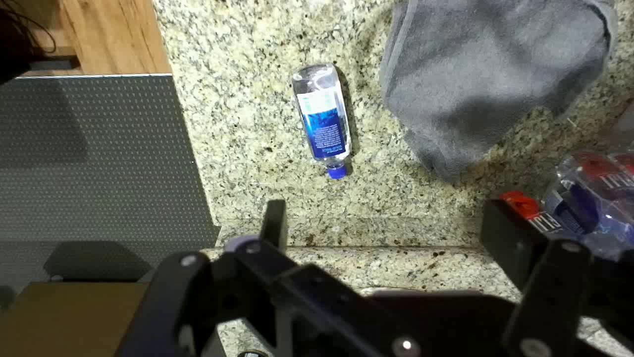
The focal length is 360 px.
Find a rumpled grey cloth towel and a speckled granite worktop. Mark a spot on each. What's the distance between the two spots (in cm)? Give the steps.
Rumpled grey cloth towel: at (491, 75), depth ≈ 48.5 cm
Speckled granite worktop: at (247, 123), depth ≈ 58.3 cm
Offset across the image ≈ 34.8 cm
Depth offset = 58.3 − 48.5 = 9.8 cm
Total distance = √(offset across the image² + depth offset²) = √(34.8² + 9.8²) = 36.2 cm
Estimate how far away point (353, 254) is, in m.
0.608
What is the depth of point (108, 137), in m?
1.598
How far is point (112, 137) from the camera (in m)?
1.597
